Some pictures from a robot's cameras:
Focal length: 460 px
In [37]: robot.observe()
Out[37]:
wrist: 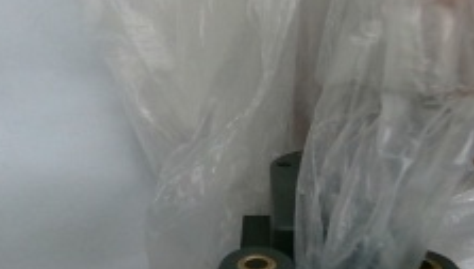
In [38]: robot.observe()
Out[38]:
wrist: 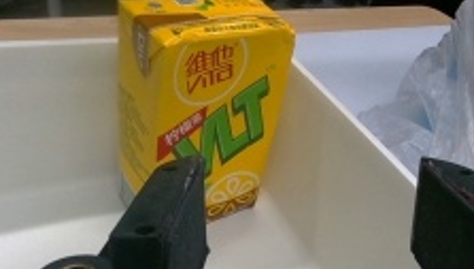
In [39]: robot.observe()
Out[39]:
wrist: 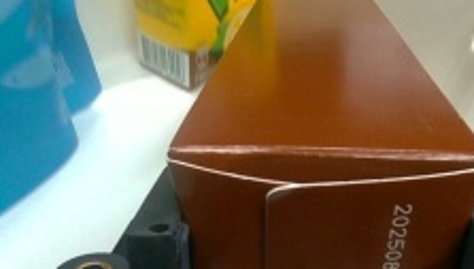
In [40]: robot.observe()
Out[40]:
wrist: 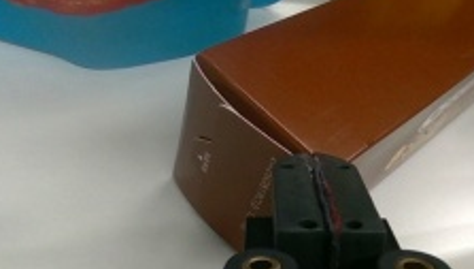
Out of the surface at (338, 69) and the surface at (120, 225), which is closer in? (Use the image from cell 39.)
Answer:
the surface at (338, 69)
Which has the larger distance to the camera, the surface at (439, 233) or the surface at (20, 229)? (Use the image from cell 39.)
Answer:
the surface at (20, 229)
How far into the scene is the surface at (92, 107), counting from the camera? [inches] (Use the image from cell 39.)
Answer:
approx. 9.4 in
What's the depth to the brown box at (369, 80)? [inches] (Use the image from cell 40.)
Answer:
approx. 4.8 in
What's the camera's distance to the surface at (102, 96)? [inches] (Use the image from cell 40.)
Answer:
approx. 7.0 in
